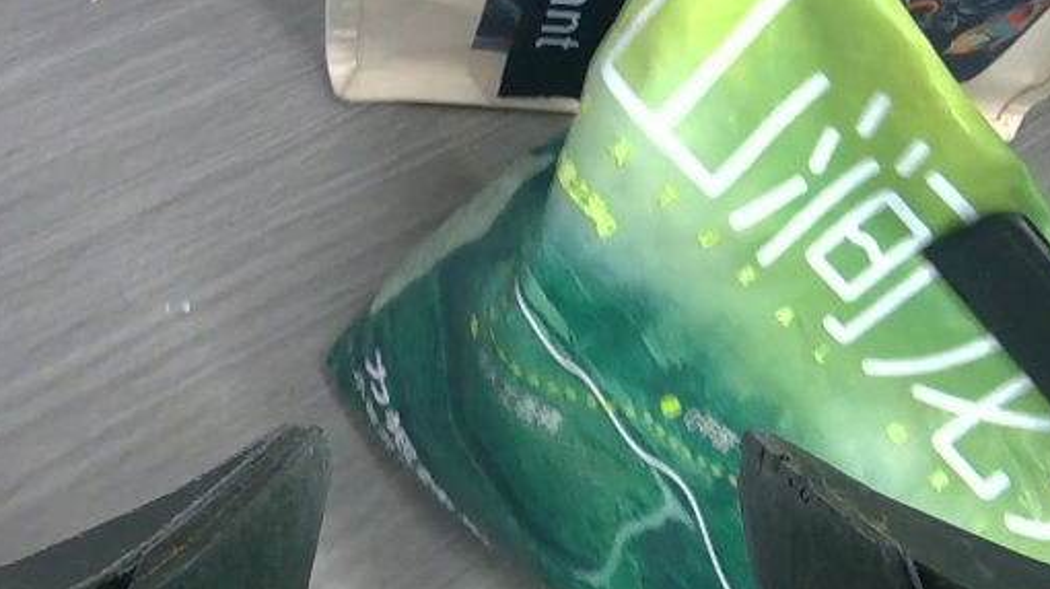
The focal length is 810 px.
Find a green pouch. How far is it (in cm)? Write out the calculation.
Pixel: (696, 272)
Edge pixels: (495, 544), (1022, 166)
Apparent span = sqrt((1022 - 495)^2 + (544 - 166)^2) = 649 px
Actual span: about 15.3 cm
Depth = focal length * actual span / apparent span = 810 * 15.3 / 649 = 19.1 cm
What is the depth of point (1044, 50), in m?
0.36
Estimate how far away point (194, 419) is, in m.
0.29
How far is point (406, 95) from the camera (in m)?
0.34
